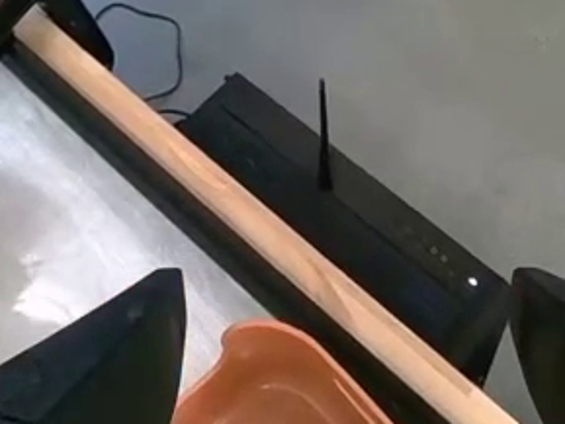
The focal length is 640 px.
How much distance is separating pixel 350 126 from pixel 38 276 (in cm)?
103.1

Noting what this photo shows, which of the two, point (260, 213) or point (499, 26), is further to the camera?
point (499, 26)

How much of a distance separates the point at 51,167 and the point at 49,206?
2.8 cm

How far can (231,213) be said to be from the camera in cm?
38.6

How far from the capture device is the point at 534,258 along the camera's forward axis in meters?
1.215

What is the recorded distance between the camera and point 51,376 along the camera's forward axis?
2.72 inches

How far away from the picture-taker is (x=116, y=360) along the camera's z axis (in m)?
0.076

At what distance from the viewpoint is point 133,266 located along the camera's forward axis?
393 millimetres

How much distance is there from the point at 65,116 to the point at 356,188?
41.1 centimetres

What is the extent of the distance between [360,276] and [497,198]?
65.0 centimetres

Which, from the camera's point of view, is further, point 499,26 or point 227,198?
point 499,26

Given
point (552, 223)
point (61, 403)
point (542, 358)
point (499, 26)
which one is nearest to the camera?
point (61, 403)

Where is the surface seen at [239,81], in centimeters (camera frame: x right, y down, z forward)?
(-5.7, -17.7, 85.2)

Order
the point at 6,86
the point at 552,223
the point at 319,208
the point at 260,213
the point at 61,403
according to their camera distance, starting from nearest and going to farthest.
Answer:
the point at 61,403, the point at 260,213, the point at 6,86, the point at 319,208, the point at 552,223

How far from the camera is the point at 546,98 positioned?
4.322 feet

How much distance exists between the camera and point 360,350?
0.352 m

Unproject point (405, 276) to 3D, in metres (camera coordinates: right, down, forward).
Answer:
(0.139, 0.072, 0.716)

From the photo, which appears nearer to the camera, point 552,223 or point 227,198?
point 227,198

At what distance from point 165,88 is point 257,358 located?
120.1cm

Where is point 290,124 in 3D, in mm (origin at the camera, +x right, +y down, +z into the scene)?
(11, -113, 812)

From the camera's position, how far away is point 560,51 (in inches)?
53.11

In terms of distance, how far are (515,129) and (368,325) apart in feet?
3.509

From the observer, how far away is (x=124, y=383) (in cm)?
7.9
